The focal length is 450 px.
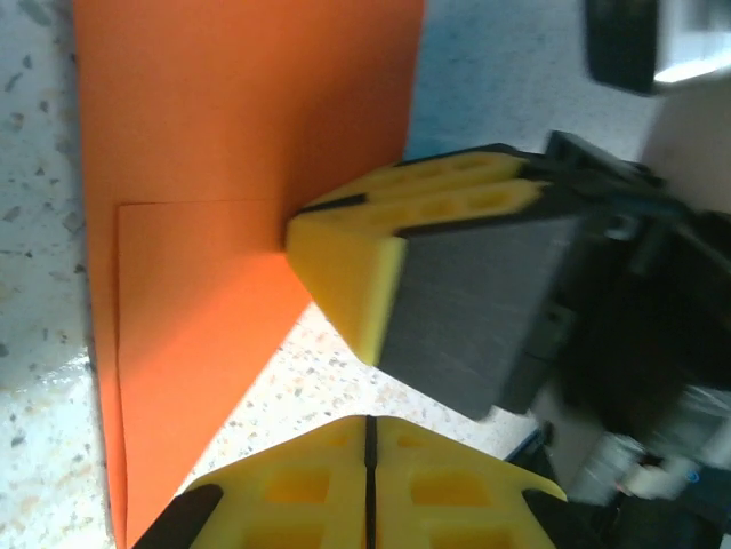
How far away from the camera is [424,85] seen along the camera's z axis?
14.9 centimetres

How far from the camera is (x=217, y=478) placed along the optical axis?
0.208 feet

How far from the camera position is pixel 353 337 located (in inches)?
4.18

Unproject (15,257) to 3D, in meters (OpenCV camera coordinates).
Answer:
(-0.065, -0.003, 0.081)

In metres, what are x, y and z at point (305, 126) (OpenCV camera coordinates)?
(-0.016, -0.039, 0.119)

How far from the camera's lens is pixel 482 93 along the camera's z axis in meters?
0.176

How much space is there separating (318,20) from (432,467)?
0.346ft

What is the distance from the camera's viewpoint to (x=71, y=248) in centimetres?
8.7

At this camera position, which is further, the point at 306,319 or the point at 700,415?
the point at 306,319

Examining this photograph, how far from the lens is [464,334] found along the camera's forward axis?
0.100m

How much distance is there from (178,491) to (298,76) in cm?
11.9

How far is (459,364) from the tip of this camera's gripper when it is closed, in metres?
0.027

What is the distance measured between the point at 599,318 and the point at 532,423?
0.328 meters

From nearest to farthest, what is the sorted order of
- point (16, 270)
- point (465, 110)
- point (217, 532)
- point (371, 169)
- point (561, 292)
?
1. point (217, 532)
2. point (16, 270)
3. point (561, 292)
4. point (371, 169)
5. point (465, 110)

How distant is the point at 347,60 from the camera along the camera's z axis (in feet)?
0.400

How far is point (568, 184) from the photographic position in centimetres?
10.1

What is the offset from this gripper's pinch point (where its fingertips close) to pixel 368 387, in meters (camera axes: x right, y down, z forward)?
(0.000, 0.012, 0.089)

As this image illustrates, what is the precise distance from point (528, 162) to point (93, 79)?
0.101 m

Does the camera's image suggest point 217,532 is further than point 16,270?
No

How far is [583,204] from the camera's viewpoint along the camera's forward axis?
0.091 metres

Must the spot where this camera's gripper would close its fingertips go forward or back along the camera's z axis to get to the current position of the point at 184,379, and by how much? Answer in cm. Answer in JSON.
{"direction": "forward", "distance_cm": 2.3}

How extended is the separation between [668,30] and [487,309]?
0.067 m

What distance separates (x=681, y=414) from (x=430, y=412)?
0.520 feet

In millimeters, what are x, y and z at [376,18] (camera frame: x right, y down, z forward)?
(3, -72, 125)

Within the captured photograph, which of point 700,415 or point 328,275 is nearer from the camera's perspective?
point 700,415

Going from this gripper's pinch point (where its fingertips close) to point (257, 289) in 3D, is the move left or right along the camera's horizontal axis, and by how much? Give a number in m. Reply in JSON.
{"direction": "left", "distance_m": 0.031}

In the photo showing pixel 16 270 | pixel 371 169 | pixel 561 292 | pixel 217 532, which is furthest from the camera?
pixel 371 169
